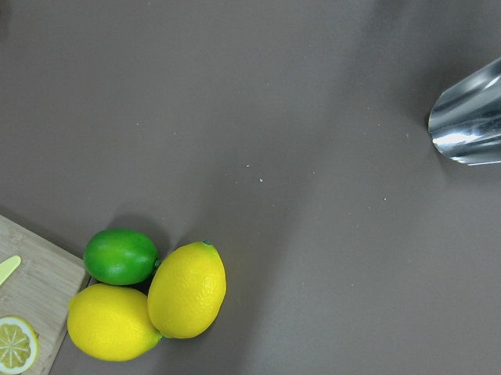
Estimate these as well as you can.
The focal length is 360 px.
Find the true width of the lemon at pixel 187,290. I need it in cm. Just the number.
7
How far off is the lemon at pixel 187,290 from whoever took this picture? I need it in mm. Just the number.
311
